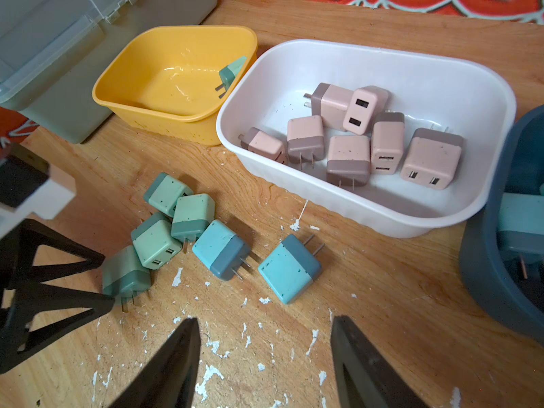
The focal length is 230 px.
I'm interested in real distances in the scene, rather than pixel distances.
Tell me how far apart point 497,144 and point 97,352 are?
1.315 feet

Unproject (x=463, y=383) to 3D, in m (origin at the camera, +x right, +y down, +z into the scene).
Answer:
(0.138, 0.120, 0.172)

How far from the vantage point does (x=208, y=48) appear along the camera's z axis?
360mm

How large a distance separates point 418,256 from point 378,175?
3.28 inches

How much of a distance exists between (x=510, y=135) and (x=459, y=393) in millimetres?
176

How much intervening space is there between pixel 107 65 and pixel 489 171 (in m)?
0.51

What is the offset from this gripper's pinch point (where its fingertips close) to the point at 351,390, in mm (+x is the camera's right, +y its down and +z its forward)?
(32, 15, -10)

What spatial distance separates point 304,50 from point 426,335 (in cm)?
29.6

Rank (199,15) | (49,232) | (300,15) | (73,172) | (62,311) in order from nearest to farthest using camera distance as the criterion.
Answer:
(49,232) < (62,311) < (73,172) < (300,15) < (199,15)

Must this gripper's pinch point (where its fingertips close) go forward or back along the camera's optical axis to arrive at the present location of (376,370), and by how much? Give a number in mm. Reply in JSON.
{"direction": "back", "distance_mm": 27}

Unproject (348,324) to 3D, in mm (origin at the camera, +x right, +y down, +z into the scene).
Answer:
(29, 43, 90)

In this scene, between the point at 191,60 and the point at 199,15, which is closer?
the point at 191,60

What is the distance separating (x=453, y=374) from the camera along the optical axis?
175 mm

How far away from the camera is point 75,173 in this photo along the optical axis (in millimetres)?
366

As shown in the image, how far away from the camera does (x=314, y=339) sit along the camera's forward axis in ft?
0.66

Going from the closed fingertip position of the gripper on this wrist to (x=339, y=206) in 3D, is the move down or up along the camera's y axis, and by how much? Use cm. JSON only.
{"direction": "up", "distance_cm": 4.6}

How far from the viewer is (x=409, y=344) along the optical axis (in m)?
0.19

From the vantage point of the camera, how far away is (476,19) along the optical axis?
0.31 m

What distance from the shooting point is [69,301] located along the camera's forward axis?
0.19 metres

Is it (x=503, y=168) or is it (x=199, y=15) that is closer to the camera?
(x=503, y=168)

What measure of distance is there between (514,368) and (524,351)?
0.047ft

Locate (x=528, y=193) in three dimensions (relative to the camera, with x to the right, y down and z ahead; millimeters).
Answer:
(227, -9, 210)

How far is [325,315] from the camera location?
0.21 meters

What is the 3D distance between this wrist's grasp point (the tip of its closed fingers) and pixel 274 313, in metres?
0.13

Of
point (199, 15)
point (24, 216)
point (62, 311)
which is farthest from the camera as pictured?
point (199, 15)

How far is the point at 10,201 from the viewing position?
0.15 meters

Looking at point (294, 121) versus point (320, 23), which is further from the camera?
point (320, 23)
